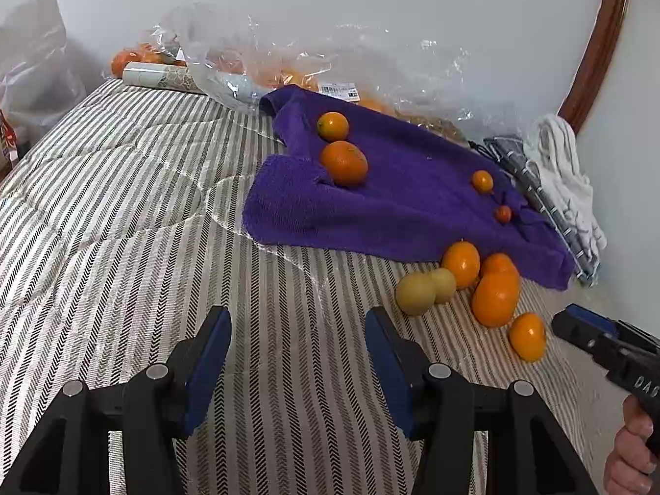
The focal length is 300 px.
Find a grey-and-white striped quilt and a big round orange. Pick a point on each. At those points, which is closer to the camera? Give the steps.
Grey-and-white striped quilt: pixel (100, 255), depth ≈ 14.2 cm
Big round orange: pixel (342, 160), depth ≈ 23.4 cm
Comparison: 14.2 < 23.4
Closer to the camera: grey-and-white striped quilt
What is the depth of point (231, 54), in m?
0.313
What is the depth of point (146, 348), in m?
0.119
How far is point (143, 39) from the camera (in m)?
0.301
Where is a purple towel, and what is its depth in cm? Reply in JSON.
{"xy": [404, 215], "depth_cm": 19.1}
